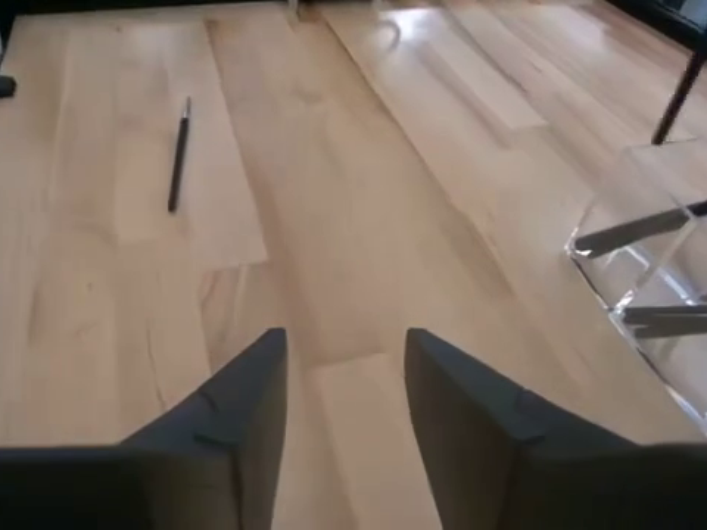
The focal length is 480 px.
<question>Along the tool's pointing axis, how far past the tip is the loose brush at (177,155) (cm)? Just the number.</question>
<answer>27.3</answer>
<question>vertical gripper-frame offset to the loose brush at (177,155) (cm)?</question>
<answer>0.9 up</answer>
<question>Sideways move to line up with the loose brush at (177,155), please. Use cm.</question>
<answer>10.8 to the left</answer>
